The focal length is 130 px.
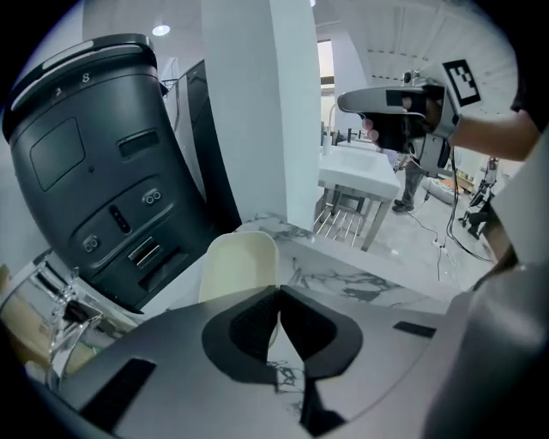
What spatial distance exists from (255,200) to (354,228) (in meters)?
1.047

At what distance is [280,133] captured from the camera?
0.219 metres

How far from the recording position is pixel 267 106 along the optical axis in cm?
19.8

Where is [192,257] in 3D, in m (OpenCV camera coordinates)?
(-0.339, 0.151, 0.459)

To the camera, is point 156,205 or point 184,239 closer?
point 156,205

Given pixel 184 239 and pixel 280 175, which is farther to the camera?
pixel 184 239

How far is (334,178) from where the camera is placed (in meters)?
0.434

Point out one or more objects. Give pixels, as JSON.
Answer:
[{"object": "soap dish", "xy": [240, 264]}]

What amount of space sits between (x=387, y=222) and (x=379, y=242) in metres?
0.386

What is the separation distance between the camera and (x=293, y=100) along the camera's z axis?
0.205 m

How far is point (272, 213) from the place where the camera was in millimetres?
364

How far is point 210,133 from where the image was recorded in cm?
44.4

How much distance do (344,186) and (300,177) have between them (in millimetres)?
206

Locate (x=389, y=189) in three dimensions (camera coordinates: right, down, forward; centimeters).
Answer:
(35.9, -10.0, 33.3)

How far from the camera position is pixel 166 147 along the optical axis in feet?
0.992

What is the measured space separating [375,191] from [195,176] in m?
0.843

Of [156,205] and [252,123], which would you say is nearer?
[252,123]

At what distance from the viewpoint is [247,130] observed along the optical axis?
253 mm
